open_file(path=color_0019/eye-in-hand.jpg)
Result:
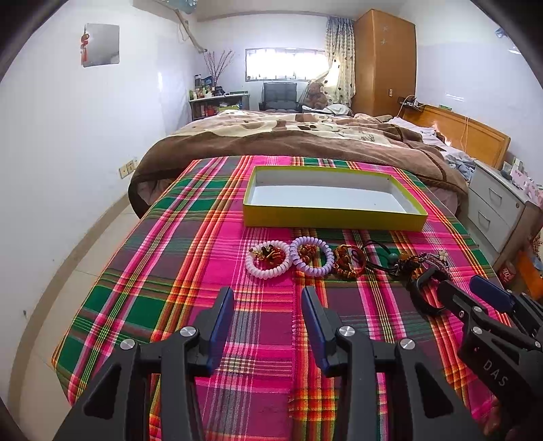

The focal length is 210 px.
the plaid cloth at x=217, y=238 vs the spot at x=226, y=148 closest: The plaid cloth at x=217, y=238
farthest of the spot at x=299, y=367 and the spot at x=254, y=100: The spot at x=254, y=100
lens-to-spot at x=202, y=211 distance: 31.4 centimetres
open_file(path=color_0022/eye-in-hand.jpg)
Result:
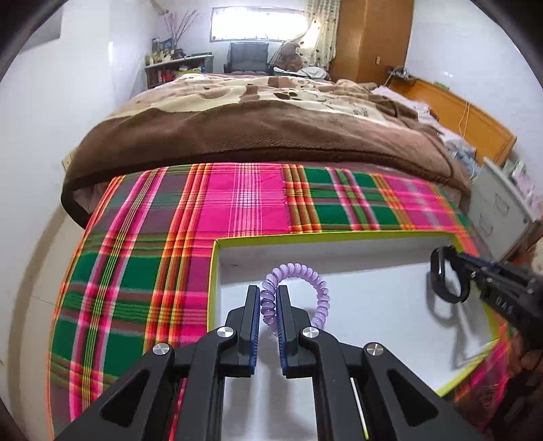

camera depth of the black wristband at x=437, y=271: 15.0 centimetres
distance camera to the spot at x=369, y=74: 139.8 centimetres
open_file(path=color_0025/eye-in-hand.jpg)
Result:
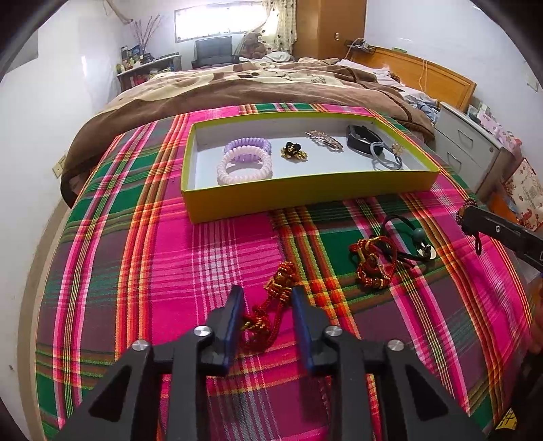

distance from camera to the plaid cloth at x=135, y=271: 13.2 centimetres
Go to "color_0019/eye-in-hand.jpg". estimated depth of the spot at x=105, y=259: 95.9 centimetres
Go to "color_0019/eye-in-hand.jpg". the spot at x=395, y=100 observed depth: 163.3 centimetres
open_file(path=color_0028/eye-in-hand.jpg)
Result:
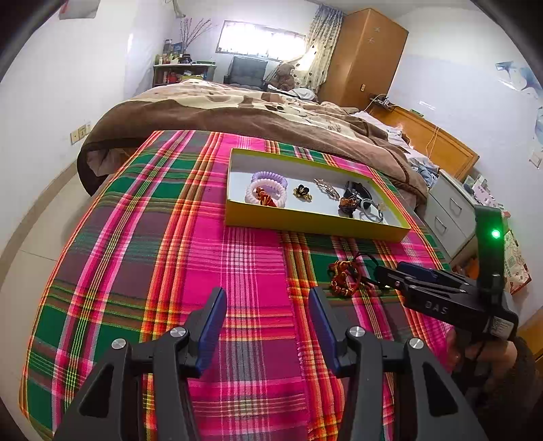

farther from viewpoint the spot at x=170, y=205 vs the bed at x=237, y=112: The bed at x=237, y=112
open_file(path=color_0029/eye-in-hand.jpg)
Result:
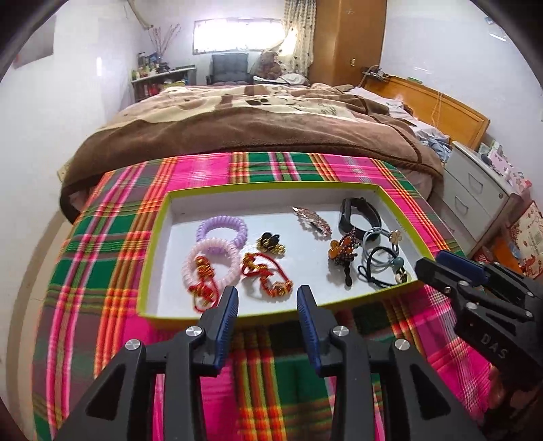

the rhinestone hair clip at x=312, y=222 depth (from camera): 23.5 centimetres
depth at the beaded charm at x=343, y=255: 18.3 centimetres
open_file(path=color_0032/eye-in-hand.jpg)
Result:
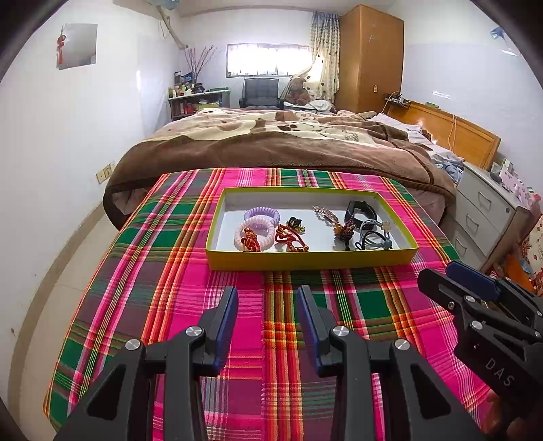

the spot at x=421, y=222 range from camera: 33.6 centimetres
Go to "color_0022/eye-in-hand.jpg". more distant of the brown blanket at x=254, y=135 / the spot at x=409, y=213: The brown blanket at x=254, y=135
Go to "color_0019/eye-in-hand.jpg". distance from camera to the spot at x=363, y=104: 197.9 centimetres
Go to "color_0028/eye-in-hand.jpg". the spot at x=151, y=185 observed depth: 24.9 centimetres
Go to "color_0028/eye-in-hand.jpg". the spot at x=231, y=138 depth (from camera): 41.4 centimetres
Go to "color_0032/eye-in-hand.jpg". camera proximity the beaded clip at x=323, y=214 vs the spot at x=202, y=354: The spot at x=202, y=354
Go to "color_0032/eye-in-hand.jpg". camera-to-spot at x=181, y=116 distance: 218.8 centimetres
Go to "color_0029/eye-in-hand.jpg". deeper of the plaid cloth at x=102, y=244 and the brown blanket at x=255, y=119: The brown blanket
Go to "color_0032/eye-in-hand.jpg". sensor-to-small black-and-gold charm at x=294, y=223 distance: 29.5 centimetres
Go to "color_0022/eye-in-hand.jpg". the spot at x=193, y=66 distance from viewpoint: 165.7 centimetres
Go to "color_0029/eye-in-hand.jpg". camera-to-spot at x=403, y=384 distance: 4.5 centimetres
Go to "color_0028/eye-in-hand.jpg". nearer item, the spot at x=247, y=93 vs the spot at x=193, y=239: The spot at x=193, y=239
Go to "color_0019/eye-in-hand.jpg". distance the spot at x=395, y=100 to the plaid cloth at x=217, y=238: 252.3 centimetres
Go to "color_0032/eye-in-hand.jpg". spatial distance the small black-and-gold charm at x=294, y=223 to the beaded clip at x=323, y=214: 6.6 centimetres
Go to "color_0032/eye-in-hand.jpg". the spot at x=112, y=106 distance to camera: 108.8 centimetres
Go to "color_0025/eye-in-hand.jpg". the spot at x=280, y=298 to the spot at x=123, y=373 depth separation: 7.5 centimetres
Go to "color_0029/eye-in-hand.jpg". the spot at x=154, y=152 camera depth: 54.0 centimetres
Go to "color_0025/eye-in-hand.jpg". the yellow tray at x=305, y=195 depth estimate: 16.5 centimetres
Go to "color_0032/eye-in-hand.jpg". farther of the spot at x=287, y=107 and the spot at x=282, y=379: The spot at x=287, y=107
